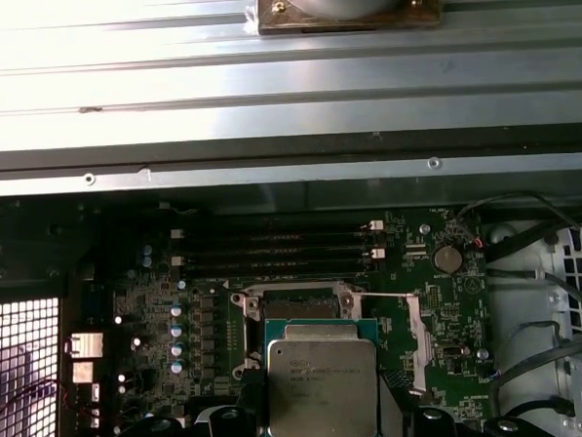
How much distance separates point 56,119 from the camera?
13.09 inches

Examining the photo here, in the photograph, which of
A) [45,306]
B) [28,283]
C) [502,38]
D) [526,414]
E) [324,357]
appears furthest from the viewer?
[502,38]

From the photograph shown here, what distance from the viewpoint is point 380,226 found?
0.281 meters

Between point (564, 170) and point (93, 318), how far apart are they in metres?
0.306

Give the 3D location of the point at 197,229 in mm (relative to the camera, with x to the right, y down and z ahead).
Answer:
(-73, 9, 300)

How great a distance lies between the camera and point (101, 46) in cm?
34.1

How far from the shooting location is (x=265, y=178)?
0.502 ft

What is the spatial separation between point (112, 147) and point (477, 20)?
0.320 metres

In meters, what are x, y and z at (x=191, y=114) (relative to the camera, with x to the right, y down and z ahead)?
(-0.084, -0.088, 0.327)

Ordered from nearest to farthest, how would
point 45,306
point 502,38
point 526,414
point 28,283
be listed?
point 28,283, point 45,306, point 526,414, point 502,38

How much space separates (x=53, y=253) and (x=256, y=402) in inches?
6.80

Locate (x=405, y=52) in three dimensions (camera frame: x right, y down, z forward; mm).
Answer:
(97, -141, 325)

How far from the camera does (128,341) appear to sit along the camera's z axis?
0.293 metres

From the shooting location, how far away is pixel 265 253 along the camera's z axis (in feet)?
0.974

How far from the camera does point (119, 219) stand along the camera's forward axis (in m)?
0.297

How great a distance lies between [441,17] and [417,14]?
23 millimetres

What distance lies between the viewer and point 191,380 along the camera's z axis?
0.288m

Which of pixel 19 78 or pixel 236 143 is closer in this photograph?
pixel 236 143

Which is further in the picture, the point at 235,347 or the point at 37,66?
the point at 37,66

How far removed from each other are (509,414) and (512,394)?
1.4 centimetres

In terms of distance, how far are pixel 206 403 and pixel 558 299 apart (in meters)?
0.281

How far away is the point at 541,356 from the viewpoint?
0.226m

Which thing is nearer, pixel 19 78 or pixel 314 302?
pixel 314 302
